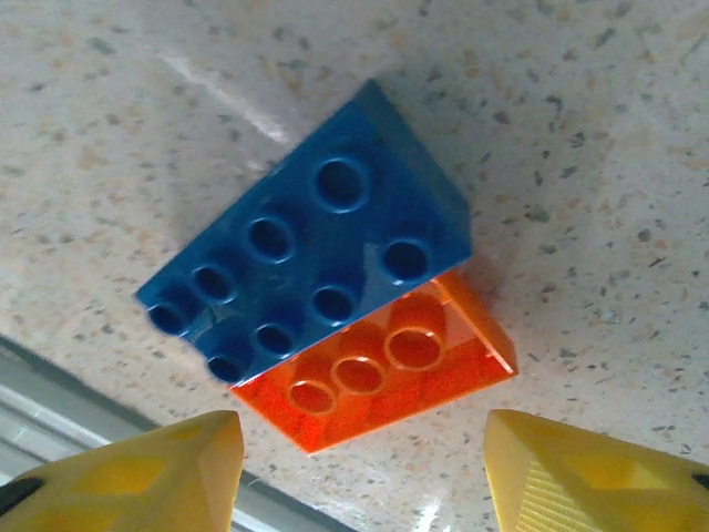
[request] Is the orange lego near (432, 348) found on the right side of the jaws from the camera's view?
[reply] yep
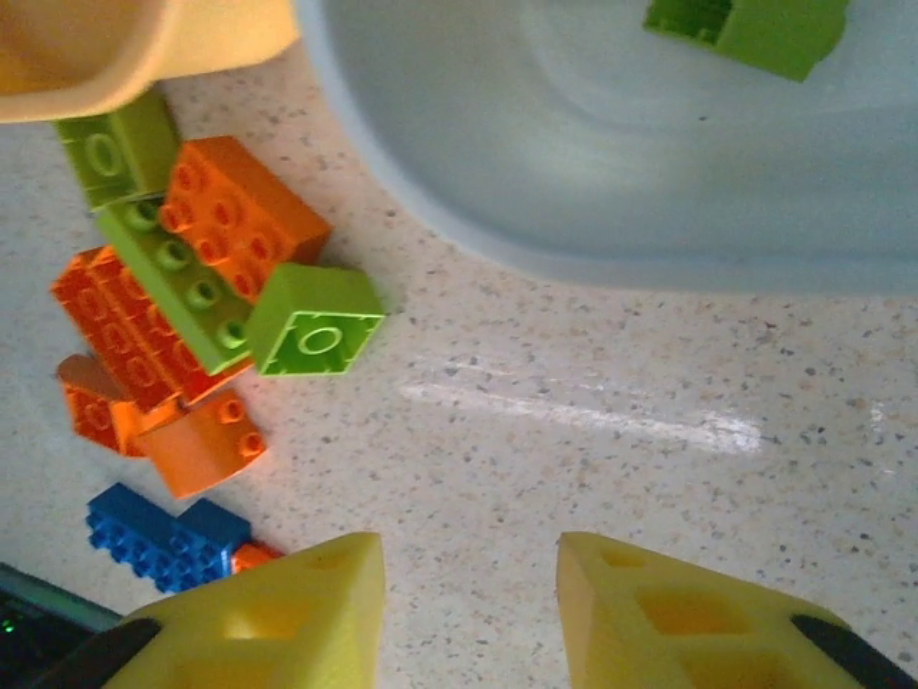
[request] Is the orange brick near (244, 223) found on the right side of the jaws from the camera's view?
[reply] nope
